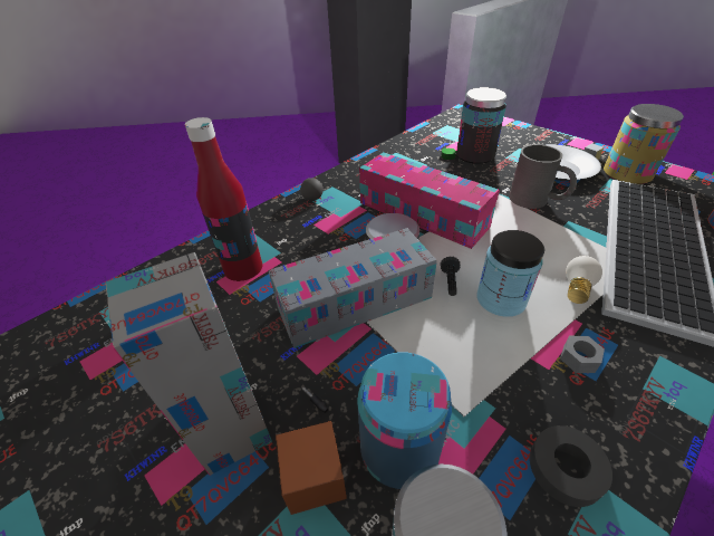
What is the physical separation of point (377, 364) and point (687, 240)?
1.867 ft

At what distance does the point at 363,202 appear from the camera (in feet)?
2.391

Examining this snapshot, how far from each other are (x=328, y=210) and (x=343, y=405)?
0.388 meters

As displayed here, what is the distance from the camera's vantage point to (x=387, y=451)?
323 millimetres

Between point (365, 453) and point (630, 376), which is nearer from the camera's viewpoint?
point (365, 453)

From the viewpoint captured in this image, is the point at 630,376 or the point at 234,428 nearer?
the point at 234,428

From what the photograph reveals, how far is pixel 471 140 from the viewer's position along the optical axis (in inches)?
31.57

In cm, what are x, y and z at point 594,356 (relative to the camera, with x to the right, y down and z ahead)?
(27.3, 10.2, 45.3)

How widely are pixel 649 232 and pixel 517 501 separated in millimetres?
486

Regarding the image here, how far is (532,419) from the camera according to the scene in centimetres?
42.2

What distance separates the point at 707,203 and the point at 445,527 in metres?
0.772

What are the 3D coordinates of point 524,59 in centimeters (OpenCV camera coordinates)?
(67.7, -83.9, 159.0)

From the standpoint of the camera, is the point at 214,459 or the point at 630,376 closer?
the point at 214,459

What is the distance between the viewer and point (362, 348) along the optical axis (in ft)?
1.631

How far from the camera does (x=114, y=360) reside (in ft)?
1.634

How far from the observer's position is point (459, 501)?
0.882 ft

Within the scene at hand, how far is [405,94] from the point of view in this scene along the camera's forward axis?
2.326 m
